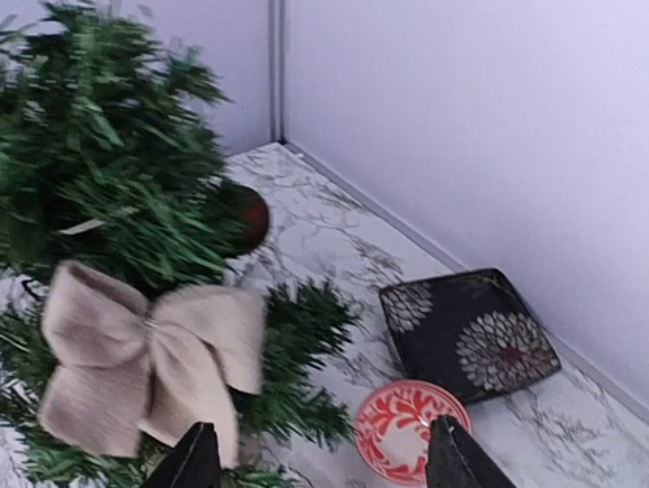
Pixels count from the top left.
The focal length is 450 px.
If this photo were mirrored left to right, would the burlap bow end up on the left half?
Answer:
No.
To centre the burlap bow in the photo, should the burlap bow be slid left or right, as seen from the camera?
Answer:
Right.
